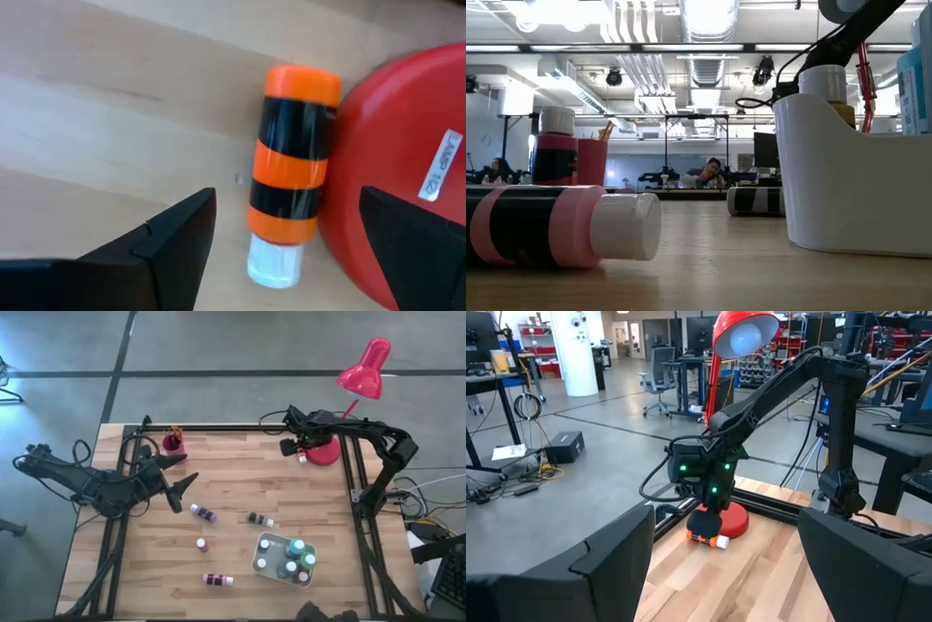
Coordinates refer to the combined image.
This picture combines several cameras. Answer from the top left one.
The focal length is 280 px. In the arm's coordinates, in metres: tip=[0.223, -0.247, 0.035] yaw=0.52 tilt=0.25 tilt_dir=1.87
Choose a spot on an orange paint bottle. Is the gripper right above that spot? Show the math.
Orange paint bottle: at (290, 173)
Where the gripper would land: (291, 192)
Error right in the image ≈ -0.001 m
Error up in the image ≈ 0.009 m
Image right, in the arm's axes = (cos(yaw), sin(yaw)) = (cos(0.52), sin(0.52)) = (0.868, 0.497)
Image up, in the arm's axes = (-sin(yaw), cos(yaw)) = (-0.497, 0.868)
Move = error right × image right + error up × image up = -0.001 × (0.868, 0.497) + 0.009 × (-0.497, 0.868) = (-0.005, 0.007) m
Goal = tip + move = (0.223, -0.247) + (-0.005, 0.007) = (0.218, -0.240) m
Distance to move = √((-0.005)² + 0.007²) = 0.009 m
Lined up (within 0.02 m)? 0.009 < 0.02, so yes
